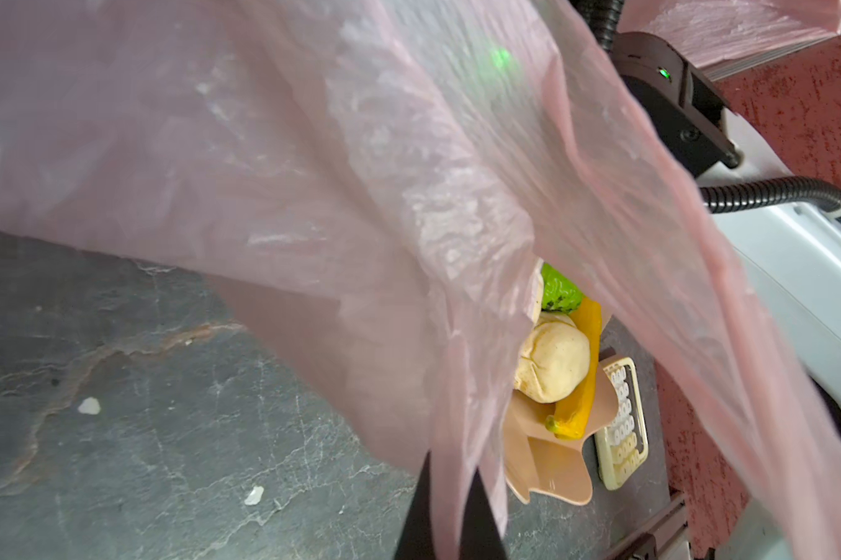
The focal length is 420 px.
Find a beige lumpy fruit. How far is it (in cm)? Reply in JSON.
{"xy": [555, 351], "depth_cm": 31.3}
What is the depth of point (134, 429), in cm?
16.8
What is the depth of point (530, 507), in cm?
36.9
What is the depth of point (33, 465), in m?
0.145
